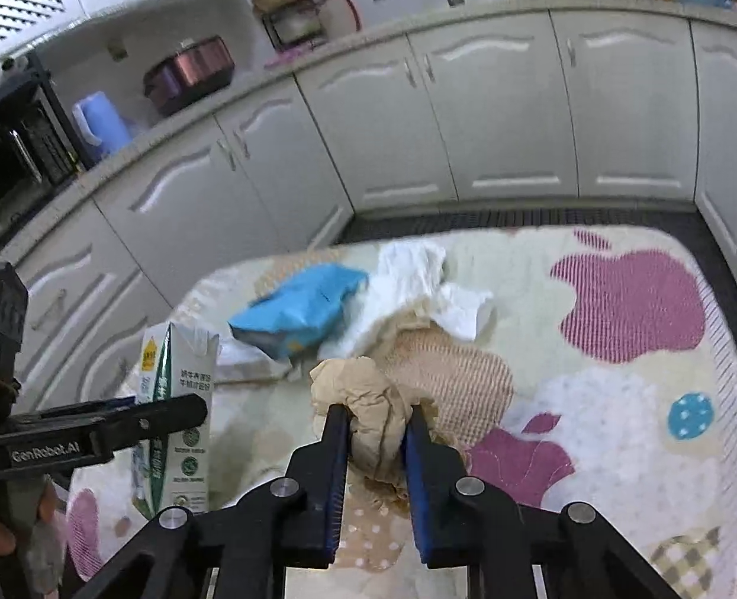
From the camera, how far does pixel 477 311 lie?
9.39 inches

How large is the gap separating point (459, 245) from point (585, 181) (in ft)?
3.43

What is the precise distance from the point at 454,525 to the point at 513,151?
1260 millimetres

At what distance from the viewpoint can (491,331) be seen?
0.24 metres

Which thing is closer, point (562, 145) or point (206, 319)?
point (206, 319)

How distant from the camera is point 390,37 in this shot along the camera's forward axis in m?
0.95

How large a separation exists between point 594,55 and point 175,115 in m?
1.17

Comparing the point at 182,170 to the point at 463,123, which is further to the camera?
the point at 463,123

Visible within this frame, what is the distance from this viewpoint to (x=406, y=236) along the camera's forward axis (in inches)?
52.58

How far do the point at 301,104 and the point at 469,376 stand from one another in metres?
1.29

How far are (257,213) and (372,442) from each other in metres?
1.06

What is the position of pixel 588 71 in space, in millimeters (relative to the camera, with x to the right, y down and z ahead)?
(648, -691, 786)

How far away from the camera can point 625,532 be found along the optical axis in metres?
0.11

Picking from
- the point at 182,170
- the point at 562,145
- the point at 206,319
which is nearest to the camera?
the point at 206,319

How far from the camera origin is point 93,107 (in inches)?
29.42

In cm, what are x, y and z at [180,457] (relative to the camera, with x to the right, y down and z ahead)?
(-10.7, 8.7, 17.3)

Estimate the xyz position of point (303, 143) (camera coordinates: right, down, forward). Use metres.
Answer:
(-0.231, -0.569, 1.229)

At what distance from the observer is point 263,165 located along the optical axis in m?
1.07

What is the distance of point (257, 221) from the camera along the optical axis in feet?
3.47

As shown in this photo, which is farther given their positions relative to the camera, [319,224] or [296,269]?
[319,224]

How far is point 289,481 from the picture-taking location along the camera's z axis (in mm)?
75

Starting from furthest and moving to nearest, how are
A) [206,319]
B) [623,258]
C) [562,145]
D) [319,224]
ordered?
1. [319,224]
2. [562,145]
3. [206,319]
4. [623,258]

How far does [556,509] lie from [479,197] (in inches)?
50.35
